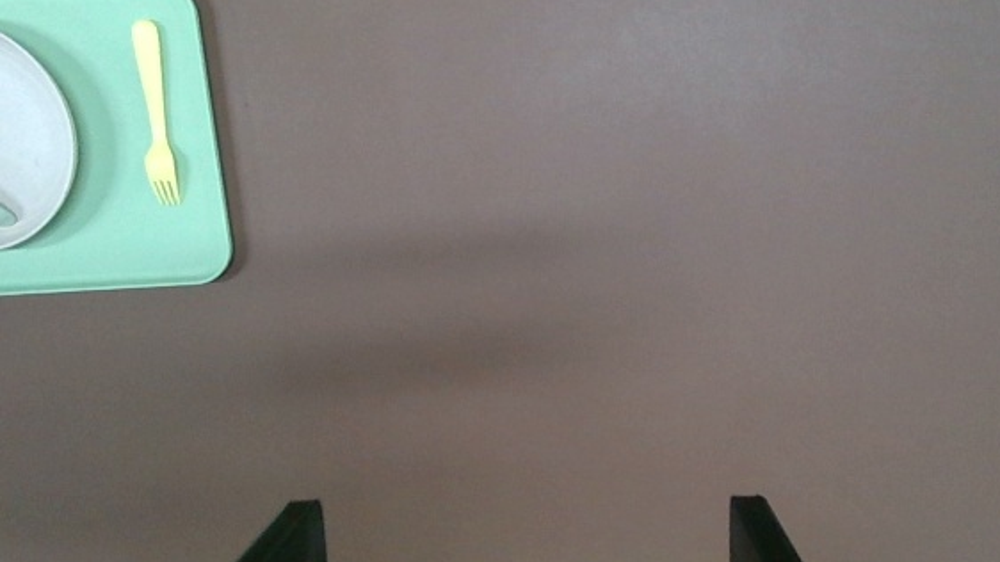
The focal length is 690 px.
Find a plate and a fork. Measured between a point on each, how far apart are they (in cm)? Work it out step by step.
Plate: at (38, 128), depth: about 59.8 cm
Fork: at (145, 32), depth: about 58.0 cm
Offset across the image: about 13.1 cm
Depth offset = 59.8 - 58.0 = 1.8 cm
Distance = sqrt(offset across the image^2 + depth offset^2) = sqrt(13.1^2 + 1.8^2) = 13.2 cm
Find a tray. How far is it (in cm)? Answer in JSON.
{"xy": [112, 237], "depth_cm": 61.7}
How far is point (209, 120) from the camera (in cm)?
59.7
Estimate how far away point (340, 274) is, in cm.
62.7
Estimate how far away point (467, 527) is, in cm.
67.6
